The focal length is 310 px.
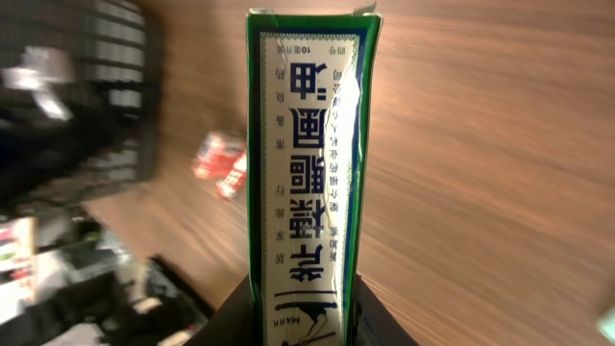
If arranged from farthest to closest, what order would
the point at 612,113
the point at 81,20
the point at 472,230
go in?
the point at 81,20, the point at 472,230, the point at 612,113

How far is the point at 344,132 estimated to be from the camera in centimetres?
7.1

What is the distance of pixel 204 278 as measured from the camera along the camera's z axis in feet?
1.837

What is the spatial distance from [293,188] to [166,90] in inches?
22.42

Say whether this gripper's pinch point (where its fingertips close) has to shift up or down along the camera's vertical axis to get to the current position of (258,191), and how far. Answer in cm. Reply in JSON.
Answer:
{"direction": "up", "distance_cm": 3.0}

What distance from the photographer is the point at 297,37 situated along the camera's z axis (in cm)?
6.8

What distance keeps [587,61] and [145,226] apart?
28.83 inches

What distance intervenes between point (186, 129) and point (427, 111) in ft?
1.311

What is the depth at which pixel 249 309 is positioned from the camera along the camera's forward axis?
0.071 meters

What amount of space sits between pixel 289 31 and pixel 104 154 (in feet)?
1.223

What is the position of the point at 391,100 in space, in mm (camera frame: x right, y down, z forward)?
(90, -74, 323)

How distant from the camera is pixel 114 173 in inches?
21.89

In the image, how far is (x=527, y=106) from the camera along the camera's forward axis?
0.257 metres

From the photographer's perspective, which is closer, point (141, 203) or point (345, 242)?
point (345, 242)

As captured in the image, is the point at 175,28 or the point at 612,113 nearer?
the point at 612,113

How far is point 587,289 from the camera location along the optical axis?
24.8 centimetres

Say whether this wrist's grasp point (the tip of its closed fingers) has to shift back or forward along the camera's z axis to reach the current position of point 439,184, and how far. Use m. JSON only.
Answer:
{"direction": "forward", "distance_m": 0.210}

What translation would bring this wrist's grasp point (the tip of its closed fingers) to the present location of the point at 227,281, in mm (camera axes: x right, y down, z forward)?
(-129, 148, 426)

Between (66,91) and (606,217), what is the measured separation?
0.514 meters

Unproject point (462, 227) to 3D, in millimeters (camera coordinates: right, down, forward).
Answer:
(152, 53, 297)

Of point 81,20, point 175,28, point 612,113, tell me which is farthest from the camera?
point 175,28

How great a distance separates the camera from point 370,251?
358mm

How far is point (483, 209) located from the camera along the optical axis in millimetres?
285

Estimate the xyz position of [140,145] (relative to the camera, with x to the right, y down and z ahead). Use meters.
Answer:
(-0.308, -0.050, 0.584)

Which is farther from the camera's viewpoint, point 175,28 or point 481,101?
point 175,28

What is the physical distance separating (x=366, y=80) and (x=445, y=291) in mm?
309

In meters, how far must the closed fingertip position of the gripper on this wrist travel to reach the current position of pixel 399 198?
0.257
